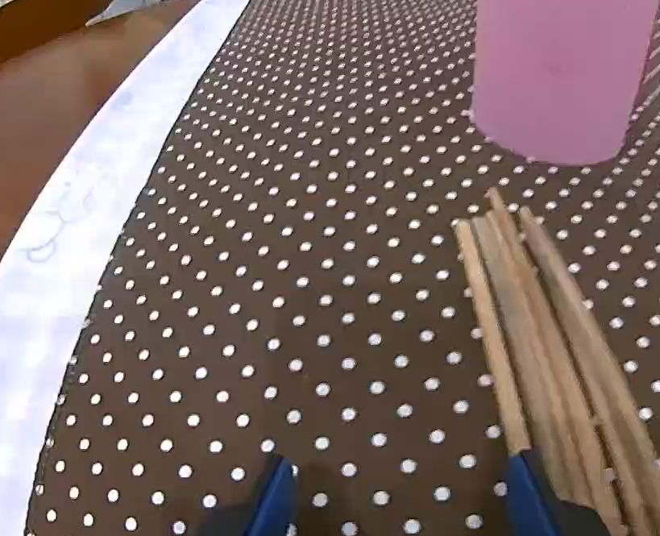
Question: For this image, determine the depth of pixel 583,368.
Answer: 135 mm

Question: What is the depth value of the pink cup located at 563,43?
Answer: 162 mm

Question: Distance of the loose chopsticks located at 555,349 from the lens?
Answer: 140 mm

Question: distance camera pixel 559,436
Answer: 121 mm

Question: Find the distance between pixel 222,323 and the camera.
Answer: 167 mm

